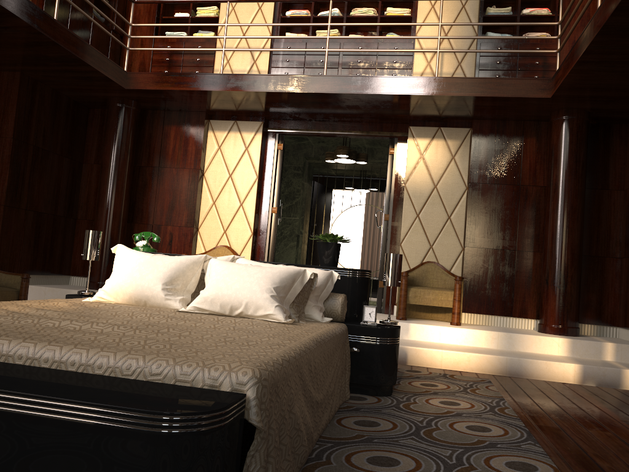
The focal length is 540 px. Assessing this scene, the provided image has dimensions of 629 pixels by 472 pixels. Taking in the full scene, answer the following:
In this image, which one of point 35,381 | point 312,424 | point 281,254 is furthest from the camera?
point 281,254

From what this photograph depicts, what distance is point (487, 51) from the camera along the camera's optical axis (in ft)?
15.1

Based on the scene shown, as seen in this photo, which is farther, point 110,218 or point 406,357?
point 110,218

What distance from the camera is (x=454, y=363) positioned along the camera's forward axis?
13.0 feet

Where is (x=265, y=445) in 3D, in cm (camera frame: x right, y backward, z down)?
(-11, -126, 48)

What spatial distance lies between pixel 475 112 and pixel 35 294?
4434 millimetres

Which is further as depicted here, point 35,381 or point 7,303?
point 7,303

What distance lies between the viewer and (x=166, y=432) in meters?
1.02

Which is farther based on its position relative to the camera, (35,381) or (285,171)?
(285,171)

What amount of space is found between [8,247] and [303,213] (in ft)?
11.6

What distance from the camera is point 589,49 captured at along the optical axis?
3.52 meters

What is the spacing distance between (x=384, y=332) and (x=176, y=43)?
4.51m

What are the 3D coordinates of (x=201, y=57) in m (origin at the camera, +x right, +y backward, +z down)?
(-1.22, -5.92, -1.94)

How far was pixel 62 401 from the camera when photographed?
1.06m

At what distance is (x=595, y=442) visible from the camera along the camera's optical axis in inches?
91.5

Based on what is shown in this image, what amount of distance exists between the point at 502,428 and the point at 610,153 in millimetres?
3528

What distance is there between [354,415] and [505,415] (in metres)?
0.79

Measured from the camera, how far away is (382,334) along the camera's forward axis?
9.29ft

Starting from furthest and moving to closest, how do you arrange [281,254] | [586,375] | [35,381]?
[281,254] > [586,375] > [35,381]

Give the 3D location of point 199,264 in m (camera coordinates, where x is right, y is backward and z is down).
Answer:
(-0.57, -2.68, 0.14)

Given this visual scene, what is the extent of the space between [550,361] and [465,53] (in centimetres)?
307

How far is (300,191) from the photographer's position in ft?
23.5

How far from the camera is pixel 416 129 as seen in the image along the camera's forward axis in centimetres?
536
